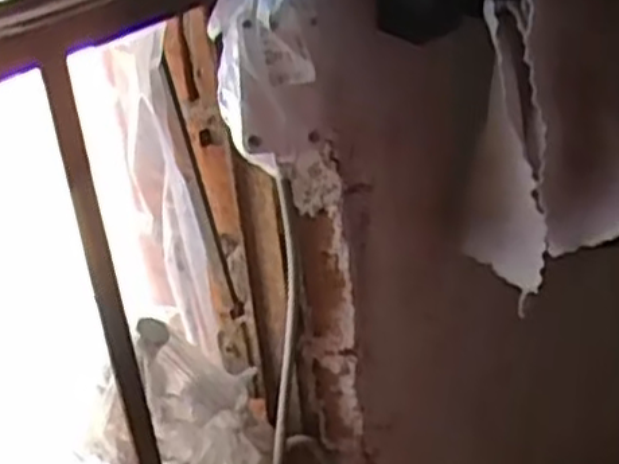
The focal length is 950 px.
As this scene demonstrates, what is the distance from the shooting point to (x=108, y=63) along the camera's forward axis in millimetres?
779

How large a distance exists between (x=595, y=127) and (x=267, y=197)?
236 mm

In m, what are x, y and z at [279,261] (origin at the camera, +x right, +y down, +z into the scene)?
(-0.023, 0.022, 0.723)

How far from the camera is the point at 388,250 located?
761 millimetres

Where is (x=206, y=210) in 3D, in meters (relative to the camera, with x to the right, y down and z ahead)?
(-0.085, -0.018, 0.784)

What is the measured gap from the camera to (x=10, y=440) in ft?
2.589

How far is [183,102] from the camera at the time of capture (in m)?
0.779

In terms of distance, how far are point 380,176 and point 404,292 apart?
11.9 centimetres

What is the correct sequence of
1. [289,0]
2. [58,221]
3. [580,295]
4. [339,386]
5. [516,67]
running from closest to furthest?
[289,0] → [516,67] → [58,221] → [339,386] → [580,295]

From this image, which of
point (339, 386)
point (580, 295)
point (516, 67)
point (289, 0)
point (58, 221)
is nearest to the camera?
point (289, 0)

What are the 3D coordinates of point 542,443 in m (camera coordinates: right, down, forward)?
(0.405, 0.366, 1.682)

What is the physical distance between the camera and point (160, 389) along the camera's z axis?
72.9cm

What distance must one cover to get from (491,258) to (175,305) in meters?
0.290

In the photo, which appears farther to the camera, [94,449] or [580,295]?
[580,295]

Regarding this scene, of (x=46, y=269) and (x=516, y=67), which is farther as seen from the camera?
(x=46, y=269)

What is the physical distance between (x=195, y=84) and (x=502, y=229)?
269 mm

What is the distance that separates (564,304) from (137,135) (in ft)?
3.042

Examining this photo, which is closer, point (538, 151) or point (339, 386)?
point (538, 151)

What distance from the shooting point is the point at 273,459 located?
2.357 ft

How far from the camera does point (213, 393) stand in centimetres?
73.8

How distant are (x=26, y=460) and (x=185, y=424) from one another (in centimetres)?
16.6

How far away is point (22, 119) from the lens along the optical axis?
65.7 centimetres

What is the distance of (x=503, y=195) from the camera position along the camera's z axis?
0.699m
